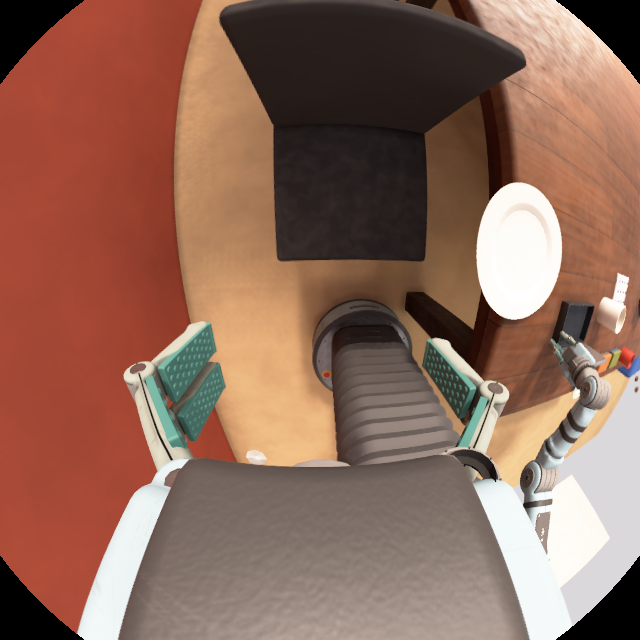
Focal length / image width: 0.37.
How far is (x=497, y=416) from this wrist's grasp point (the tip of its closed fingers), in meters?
0.094

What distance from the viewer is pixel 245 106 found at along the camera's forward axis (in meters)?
0.854

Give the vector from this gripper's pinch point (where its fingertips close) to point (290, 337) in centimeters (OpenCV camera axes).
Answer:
(-16.9, 7.9, 122.4)

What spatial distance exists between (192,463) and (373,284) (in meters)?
1.273

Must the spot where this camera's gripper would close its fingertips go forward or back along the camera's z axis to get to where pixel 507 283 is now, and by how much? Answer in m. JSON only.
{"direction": "forward", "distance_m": 0.263}

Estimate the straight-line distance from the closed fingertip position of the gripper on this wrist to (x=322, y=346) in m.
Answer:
0.978

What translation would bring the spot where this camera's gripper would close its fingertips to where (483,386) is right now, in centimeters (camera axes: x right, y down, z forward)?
(6.8, 0.8, -4.9)

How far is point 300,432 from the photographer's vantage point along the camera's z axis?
65.47 inches

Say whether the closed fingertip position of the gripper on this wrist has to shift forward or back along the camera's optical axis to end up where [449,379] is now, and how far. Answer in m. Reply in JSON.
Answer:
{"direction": "back", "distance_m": 0.030}

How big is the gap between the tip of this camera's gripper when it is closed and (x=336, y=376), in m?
0.717

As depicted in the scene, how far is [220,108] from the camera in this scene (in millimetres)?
846

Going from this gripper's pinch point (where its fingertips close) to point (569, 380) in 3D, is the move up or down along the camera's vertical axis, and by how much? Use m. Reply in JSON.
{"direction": "down", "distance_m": 0.116}

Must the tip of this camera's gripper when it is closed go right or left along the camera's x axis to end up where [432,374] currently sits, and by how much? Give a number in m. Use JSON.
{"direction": "right", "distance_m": 0.060}

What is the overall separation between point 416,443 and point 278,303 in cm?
99.9

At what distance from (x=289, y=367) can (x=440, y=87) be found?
4.762 feet

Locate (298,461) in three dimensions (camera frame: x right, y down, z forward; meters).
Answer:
(-0.186, 1.223, 1.818)

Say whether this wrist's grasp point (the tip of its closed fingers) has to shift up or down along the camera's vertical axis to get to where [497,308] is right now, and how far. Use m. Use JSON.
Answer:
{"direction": "up", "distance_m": 0.044}

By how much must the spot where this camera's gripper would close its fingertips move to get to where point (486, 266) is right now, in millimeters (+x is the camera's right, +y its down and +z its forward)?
(318, -123, 243)

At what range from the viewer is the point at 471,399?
8.5cm

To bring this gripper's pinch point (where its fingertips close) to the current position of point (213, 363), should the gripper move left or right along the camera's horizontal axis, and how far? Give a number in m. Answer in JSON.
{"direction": "left", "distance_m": 0.063}
